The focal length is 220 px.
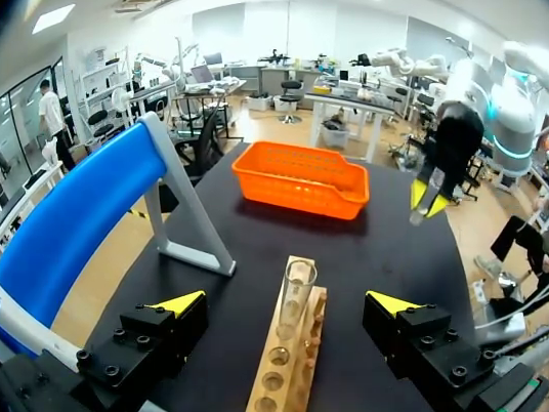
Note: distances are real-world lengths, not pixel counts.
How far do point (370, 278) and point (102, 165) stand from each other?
0.420 meters

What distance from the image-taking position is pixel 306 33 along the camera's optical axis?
11.996ft

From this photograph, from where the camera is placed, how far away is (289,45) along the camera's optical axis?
397.8 cm

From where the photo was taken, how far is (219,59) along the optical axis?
454.1cm

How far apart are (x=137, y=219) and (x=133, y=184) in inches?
66.66

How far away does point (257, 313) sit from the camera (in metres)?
0.307

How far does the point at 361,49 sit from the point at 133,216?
16.262 ft

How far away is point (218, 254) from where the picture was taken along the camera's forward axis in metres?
0.328

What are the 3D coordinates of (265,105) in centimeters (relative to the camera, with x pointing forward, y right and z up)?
(342.3, -16.0, 171.9)

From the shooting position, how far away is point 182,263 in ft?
1.221

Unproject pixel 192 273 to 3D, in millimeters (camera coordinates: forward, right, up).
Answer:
(359, -149, -119)

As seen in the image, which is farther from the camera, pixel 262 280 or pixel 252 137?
pixel 252 137

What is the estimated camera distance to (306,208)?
472mm

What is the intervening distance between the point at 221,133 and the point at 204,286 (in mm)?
2642

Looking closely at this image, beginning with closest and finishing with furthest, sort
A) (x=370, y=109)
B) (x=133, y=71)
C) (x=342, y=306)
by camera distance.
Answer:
(x=342, y=306)
(x=370, y=109)
(x=133, y=71)

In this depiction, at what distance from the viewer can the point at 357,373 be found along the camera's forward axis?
0.224 m

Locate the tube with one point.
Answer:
[298,285]

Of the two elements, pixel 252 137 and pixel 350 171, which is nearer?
pixel 350 171
